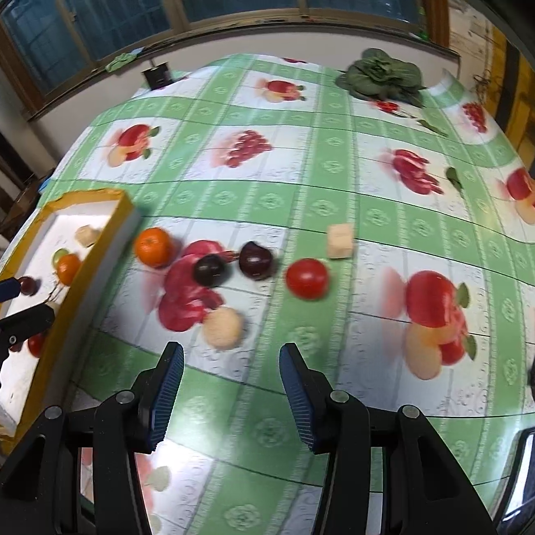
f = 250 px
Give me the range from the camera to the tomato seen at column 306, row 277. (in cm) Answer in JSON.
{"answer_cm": 16.5}
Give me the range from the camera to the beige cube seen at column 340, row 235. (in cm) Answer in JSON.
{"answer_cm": 17.5}
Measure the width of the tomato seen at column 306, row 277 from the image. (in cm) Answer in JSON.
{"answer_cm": 3.0}
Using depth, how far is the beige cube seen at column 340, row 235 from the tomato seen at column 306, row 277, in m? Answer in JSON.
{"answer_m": 0.047}
